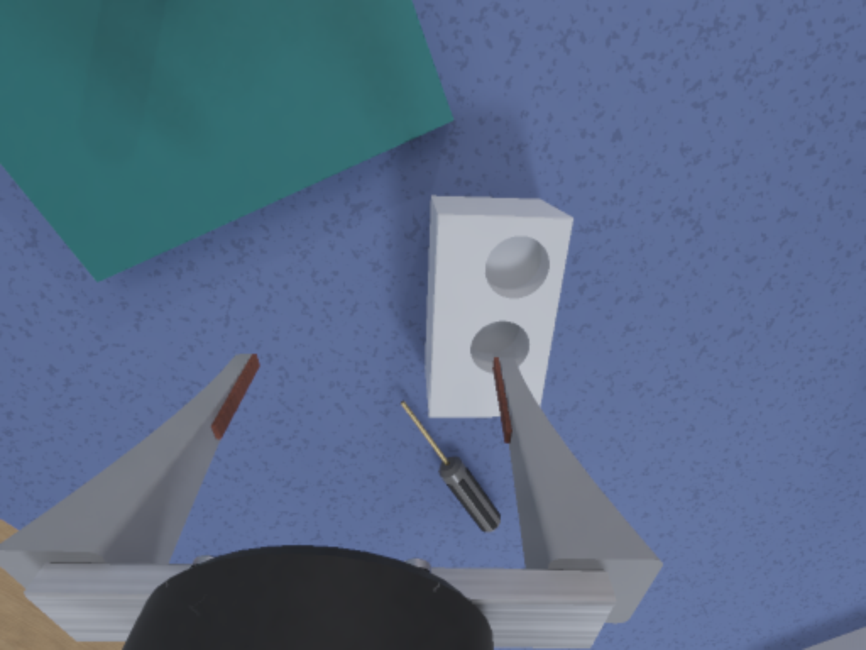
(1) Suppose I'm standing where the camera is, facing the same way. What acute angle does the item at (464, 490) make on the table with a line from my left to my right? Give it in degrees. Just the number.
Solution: 61
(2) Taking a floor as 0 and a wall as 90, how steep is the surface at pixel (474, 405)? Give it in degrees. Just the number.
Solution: 0
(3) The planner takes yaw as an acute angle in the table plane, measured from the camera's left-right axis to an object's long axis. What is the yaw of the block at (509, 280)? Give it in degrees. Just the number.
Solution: 88
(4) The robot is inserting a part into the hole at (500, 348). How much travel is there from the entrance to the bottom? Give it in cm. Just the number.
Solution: 2
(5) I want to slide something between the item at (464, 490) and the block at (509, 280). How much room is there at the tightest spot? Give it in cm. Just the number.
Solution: 2
